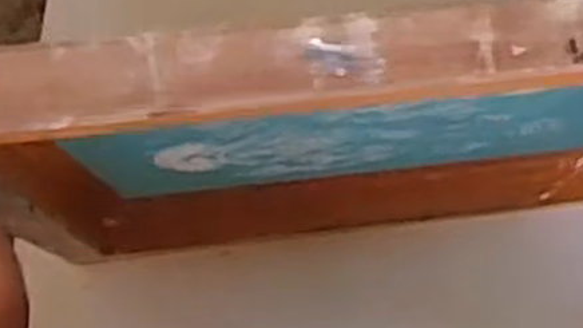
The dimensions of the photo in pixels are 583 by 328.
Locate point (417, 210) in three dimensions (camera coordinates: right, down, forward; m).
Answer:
(0.096, 0.036, 0.782)

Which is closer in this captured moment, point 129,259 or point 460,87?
point 460,87

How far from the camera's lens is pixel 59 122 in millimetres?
458

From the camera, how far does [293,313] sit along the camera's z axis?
77.6 cm

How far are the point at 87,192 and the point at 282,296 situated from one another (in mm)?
161

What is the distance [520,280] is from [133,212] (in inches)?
11.31

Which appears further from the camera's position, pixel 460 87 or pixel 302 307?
pixel 302 307

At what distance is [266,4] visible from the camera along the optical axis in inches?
33.92

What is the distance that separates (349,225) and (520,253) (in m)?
0.13

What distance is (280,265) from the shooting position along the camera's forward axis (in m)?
0.79

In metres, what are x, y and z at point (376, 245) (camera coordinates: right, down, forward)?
(0.065, 0.063, 0.791)

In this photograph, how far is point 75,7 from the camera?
0.86 m

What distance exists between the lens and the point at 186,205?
761 millimetres

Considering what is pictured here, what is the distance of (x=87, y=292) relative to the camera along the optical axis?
0.75 metres

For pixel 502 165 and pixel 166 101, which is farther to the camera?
pixel 502 165

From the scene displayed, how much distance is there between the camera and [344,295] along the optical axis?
2.559ft

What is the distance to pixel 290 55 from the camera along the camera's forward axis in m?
0.45

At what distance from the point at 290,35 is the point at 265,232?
13.89 inches

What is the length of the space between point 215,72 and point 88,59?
5.4 cm

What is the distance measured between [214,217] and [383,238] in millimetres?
129

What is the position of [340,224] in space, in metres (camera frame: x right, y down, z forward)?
(0.037, 0.046, 0.792)
